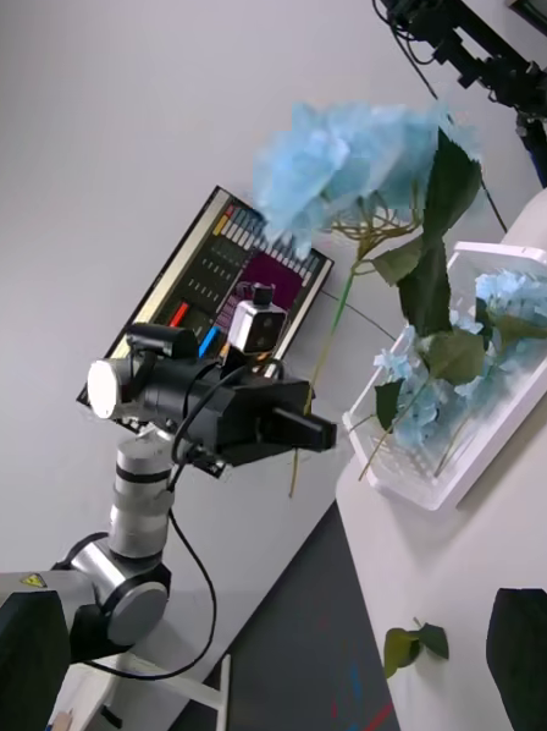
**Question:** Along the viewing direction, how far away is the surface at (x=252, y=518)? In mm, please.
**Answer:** About 2741 mm.

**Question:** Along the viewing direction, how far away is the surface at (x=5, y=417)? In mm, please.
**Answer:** About 2381 mm.

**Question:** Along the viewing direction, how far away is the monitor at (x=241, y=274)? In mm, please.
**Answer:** About 2086 mm.

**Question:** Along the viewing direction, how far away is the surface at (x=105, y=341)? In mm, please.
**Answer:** About 2344 mm.

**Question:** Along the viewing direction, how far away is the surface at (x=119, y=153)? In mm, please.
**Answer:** About 2150 mm.

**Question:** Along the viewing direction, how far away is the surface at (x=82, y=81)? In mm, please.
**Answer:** About 2066 mm.

